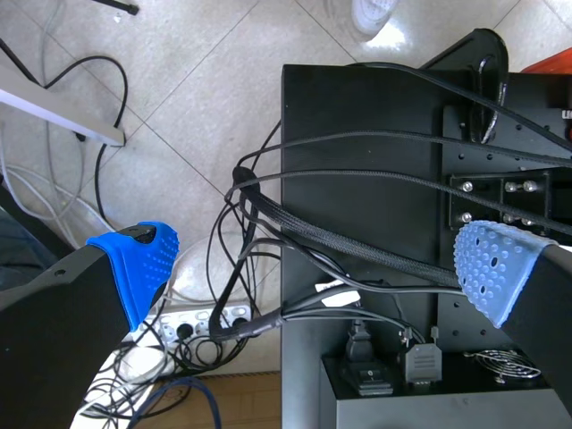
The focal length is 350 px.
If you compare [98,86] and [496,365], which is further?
[98,86]

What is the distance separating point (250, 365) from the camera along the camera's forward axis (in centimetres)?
84.7

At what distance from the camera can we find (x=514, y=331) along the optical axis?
0.086 meters

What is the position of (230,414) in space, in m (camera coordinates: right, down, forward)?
(-0.116, 0.386, 0.700)

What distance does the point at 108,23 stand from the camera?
771mm

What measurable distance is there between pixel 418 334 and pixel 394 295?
1.58 inches

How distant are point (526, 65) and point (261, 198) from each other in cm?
84.7

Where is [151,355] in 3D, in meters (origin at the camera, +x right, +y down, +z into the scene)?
(-0.319, 0.312, 0.816)

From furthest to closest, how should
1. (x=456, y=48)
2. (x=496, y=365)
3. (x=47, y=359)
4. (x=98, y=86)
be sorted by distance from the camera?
(x=98, y=86)
(x=456, y=48)
(x=496, y=365)
(x=47, y=359)

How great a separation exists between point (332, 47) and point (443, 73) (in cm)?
53.6

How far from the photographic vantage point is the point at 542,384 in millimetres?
305

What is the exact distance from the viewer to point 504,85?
310 mm

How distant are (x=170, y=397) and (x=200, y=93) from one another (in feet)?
2.228

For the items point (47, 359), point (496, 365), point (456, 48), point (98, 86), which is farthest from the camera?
point (98, 86)

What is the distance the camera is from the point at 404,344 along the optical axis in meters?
0.314

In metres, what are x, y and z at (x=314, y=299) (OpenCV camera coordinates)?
(0.024, 0.073, 0.329)

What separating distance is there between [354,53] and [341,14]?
91 mm

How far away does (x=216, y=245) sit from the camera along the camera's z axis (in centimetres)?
82.2

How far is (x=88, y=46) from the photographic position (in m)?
0.772

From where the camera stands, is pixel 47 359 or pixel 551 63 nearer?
pixel 47 359

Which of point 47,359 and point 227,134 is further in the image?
point 227,134

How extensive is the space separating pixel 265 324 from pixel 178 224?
1.740ft

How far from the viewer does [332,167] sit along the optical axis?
34.3 cm
